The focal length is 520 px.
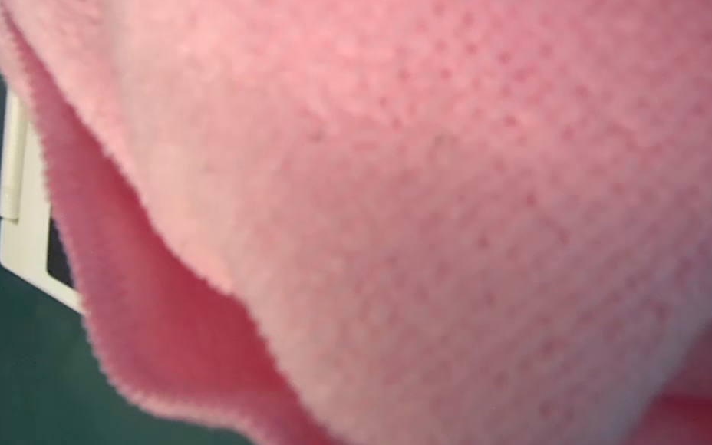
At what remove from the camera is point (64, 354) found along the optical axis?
0.224 m

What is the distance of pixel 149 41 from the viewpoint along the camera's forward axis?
56 mm

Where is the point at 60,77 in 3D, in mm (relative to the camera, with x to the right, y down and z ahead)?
(-40, -19, 75)

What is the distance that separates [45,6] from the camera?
0.073m

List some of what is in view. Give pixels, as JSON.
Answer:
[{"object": "pink cloth", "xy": [449, 63]}]

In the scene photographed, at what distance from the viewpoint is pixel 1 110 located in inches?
7.29

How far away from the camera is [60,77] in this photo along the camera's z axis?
0.249ft

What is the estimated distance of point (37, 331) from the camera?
22.5 centimetres

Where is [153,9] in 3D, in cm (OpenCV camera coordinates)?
(-2.0, -2.1, 5.4)

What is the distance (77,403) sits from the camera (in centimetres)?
23.4

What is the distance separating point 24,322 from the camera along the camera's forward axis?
0.227 m
